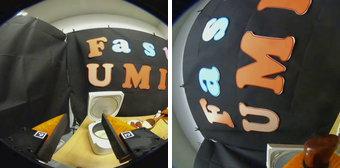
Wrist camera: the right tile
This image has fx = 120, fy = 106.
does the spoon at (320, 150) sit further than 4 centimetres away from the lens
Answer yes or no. yes
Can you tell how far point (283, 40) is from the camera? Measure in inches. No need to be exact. 22
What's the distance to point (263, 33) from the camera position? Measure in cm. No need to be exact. 58
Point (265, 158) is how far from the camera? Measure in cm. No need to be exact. 83
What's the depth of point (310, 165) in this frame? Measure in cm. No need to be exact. 7
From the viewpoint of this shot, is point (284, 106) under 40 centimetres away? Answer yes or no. no
